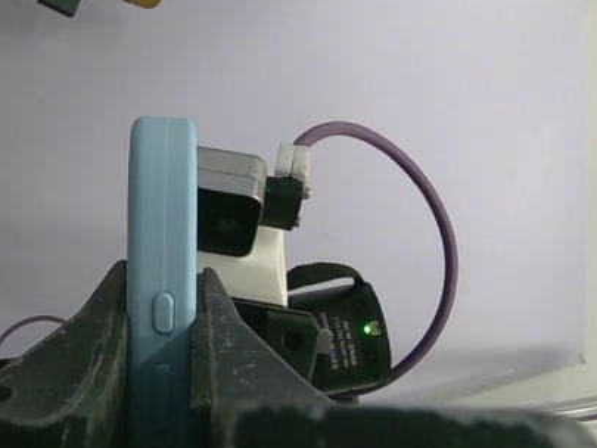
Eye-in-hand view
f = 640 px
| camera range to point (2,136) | 747 millimeters |
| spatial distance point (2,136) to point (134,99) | 173 millimeters |
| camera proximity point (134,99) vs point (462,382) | Point (134,99) |
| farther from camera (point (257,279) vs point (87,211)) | Point (87,211) |
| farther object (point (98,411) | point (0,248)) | Point (0,248) |
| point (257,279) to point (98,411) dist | 200 millimeters |
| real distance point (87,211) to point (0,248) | 124 millimeters |
